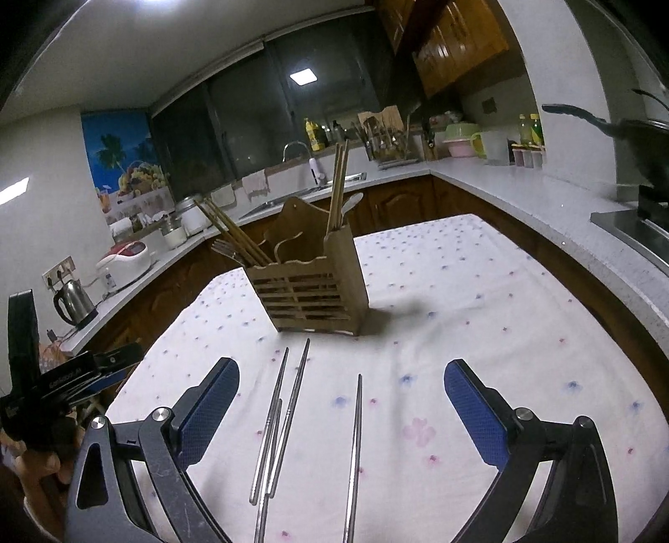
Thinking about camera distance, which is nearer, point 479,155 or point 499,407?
point 499,407

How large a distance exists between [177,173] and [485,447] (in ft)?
8.910

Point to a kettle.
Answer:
(75, 301)

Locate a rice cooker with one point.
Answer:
(126, 259)

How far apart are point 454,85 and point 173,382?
171.4 cm

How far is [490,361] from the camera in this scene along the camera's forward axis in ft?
0.739

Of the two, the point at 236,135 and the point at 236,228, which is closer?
the point at 236,228

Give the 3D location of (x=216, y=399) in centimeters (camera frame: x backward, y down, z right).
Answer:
(-8.4, 4.3, -4.7)

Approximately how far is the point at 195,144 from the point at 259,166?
71.9cm

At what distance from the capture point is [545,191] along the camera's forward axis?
1.527 ft

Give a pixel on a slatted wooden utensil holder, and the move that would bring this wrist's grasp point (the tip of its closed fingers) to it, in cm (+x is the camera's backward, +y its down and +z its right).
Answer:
(318, 288), offset (-18.5, -3.4, -2.8)

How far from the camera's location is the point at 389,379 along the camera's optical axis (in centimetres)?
25.5

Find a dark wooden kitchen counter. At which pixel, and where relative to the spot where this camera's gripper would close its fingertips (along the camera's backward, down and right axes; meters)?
(544, 196), offset (-0.304, -0.246, 0.474)

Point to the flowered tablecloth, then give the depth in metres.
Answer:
[460,293], 0.335 metres

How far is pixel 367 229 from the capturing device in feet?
4.481

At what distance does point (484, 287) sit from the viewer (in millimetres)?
326

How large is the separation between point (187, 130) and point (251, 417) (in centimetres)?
254.1

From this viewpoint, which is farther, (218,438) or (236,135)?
(236,135)

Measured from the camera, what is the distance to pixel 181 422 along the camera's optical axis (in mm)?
61

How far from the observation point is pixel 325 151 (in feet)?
5.358

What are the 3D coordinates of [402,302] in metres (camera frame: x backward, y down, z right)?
(-0.364, 0.023, 0.089)

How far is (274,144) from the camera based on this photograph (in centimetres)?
179.8
